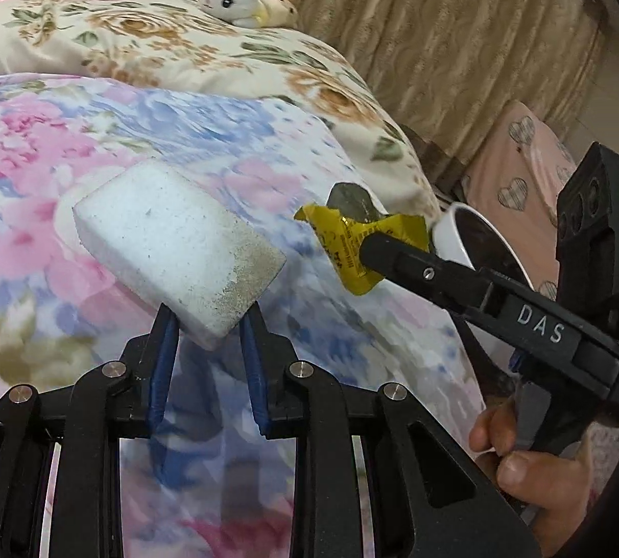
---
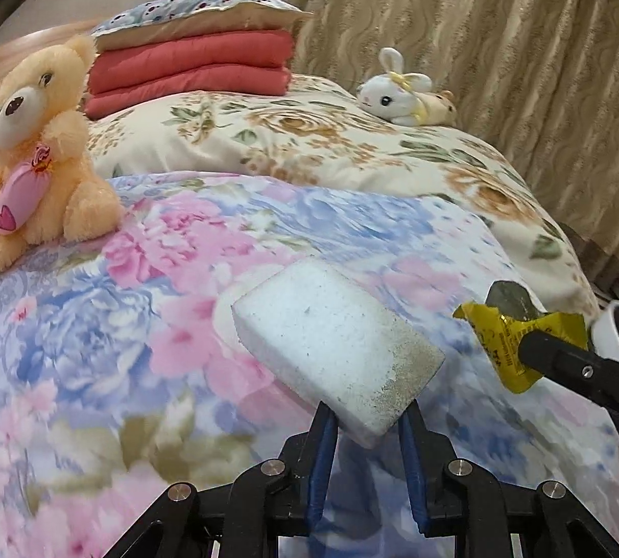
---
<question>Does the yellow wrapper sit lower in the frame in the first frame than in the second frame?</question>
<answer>No</answer>
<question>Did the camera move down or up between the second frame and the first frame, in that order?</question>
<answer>Down</answer>
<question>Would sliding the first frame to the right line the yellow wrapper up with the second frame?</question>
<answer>Yes</answer>
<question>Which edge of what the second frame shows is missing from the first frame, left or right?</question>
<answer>Left</answer>
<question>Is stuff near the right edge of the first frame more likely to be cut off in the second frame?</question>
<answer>Yes</answer>
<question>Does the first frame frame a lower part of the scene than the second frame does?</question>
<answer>Yes</answer>
